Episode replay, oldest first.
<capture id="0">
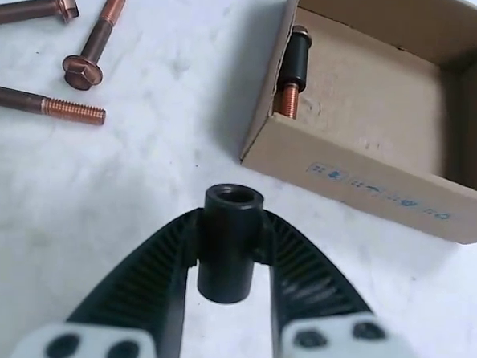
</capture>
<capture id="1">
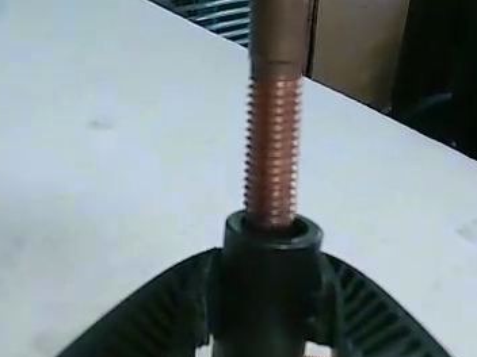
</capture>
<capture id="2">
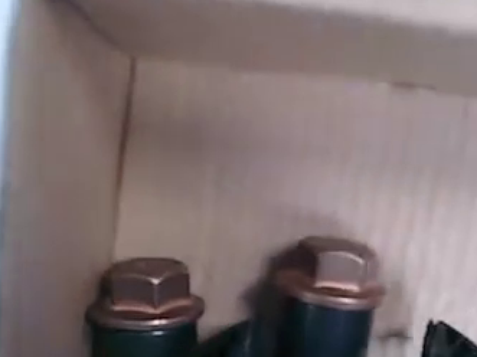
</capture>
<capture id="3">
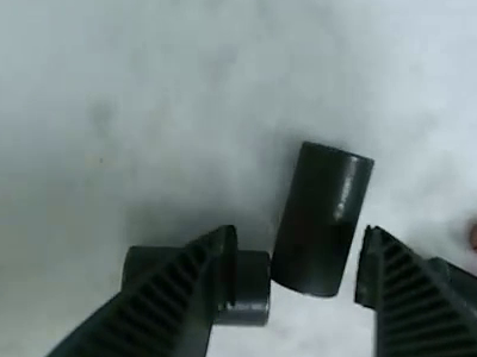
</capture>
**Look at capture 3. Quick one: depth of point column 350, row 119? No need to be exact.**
5 in

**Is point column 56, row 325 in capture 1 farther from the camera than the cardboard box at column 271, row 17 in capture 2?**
Yes

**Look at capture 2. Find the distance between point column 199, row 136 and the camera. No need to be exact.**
5 in

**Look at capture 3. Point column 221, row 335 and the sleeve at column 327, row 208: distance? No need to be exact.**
2 in

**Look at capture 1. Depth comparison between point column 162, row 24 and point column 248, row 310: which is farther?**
Point column 162, row 24

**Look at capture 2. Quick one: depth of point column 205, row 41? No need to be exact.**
4 in

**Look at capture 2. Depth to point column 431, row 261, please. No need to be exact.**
5 in

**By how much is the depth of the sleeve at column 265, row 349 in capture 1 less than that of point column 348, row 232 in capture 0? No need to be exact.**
3 in

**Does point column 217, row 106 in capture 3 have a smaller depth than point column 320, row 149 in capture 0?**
Yes

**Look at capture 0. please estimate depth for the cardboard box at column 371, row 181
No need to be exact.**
7 in

